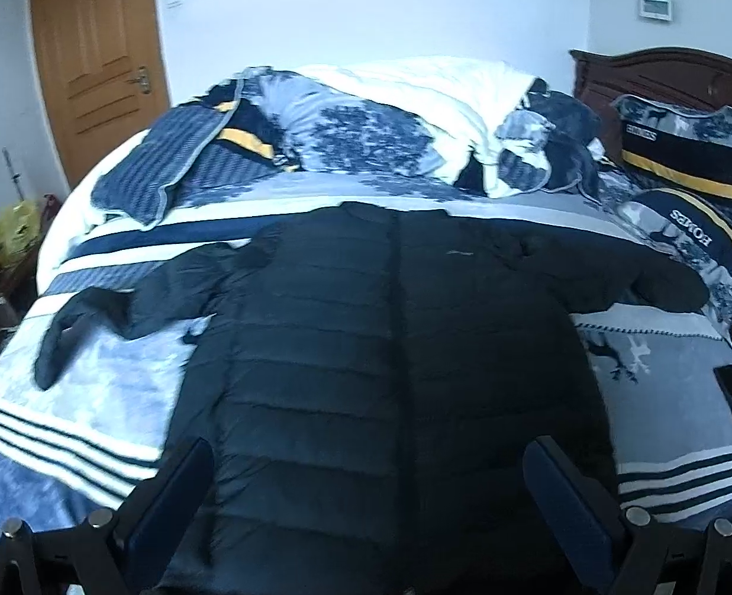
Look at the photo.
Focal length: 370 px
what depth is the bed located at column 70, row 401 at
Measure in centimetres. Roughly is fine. Approx. 41 cm
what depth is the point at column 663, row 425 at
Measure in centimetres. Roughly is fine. Approx. 36 cm
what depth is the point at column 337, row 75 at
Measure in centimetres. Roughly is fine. Approx. 96 cm
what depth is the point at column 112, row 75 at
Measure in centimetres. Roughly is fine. Approx. 149 cm
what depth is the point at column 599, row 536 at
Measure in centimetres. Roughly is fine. Approx. 6 cm
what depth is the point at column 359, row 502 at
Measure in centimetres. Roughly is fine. Approx. 28 cm
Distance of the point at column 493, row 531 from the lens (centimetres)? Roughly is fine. Approx. 26 cm
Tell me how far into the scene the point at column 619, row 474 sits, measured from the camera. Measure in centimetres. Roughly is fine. Approx. 32 cm
